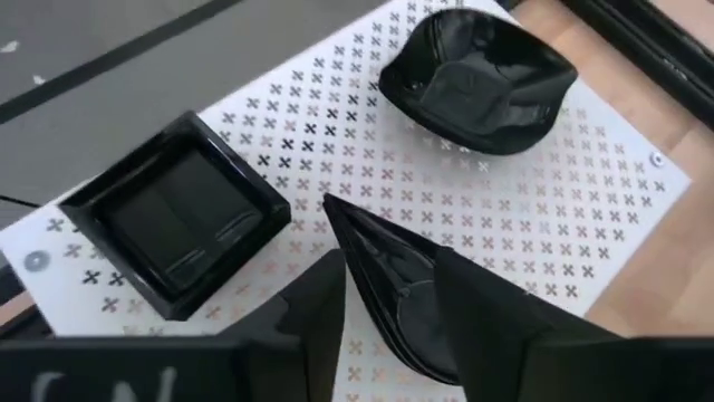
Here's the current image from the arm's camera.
- Distance from the end of the fingers to the rounded leaf-shaped plate seen at column 480, row 73, please. Report lengths in millimetres.
- 139 millimeters in a straight line.
- The teardrop plate seen at column 397, row 290, left or right of the fingertips, and how much? Report lengths in millimetres.
- About 5 millimeters right.
- Quick check: fingertips to the square plate seen at column 179, row 218, along the approach axis, how far? Report lengths in millimetres.
- 43 millimeters.
- If the end effector travels 10 millimeters straight along where it's pointed, does it stop short of the teardrop plate seen at column 397, row 290?
- yep
